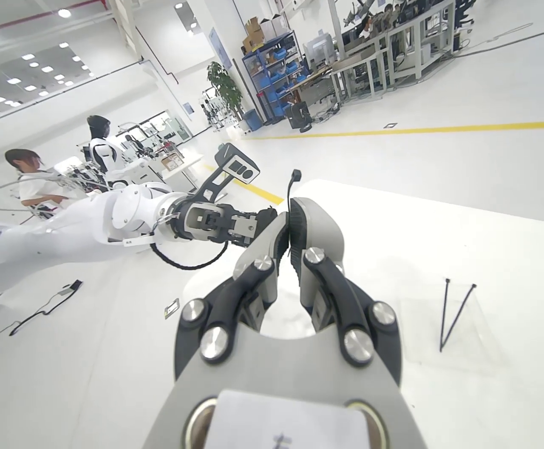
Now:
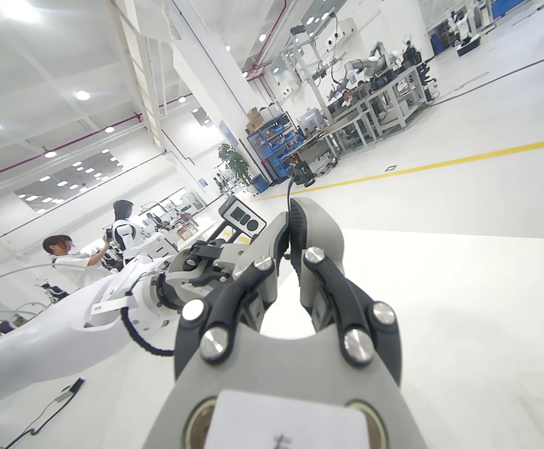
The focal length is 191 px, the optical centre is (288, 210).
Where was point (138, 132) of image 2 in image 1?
[105, 25]
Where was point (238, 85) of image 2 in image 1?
out of view
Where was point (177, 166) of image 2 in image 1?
[157, 81]
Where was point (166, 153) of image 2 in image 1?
[144, 62]
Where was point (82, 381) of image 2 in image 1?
[80, 282]
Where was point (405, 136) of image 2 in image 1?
[417, 90]
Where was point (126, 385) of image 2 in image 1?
[122, 288]
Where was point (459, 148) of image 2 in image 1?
[462, 114]
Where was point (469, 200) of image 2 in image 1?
[448, 170]
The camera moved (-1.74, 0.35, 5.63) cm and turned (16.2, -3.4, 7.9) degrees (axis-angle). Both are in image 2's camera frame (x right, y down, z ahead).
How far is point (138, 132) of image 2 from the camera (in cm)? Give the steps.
Same point in image 1: (105, 25)
Lens distortion: small
Corrected for the turn = (105, 25) rotated by (-16.2, 3.4, -7.9) degrees = (139, 133)
Disparity in x = 139 - 138 = 1 px, too small to triangulate
Depth ≈ 619.0 cm
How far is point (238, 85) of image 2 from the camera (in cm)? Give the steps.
Same point in image 1: out of view, so can't triangulate
Depth ≈ 441.6 cm
